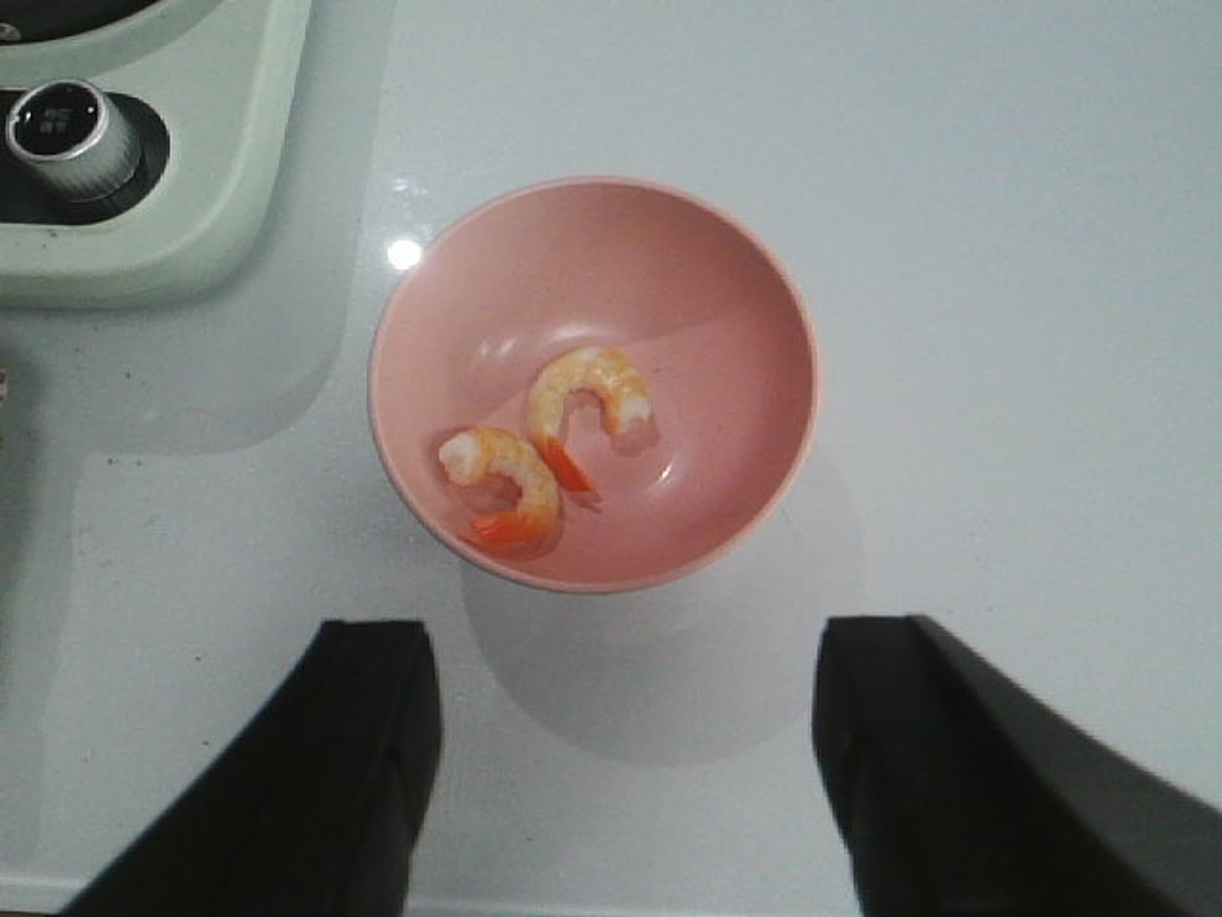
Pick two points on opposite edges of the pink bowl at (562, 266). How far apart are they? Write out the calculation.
True span ~ 13.4 cm
Edges: (371, 384), (818, 384)
Span in pixels = 818 - 371 = 447 px
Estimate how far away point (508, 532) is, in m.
0.29
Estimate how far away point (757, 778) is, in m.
0.30
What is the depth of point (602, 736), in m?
0.31
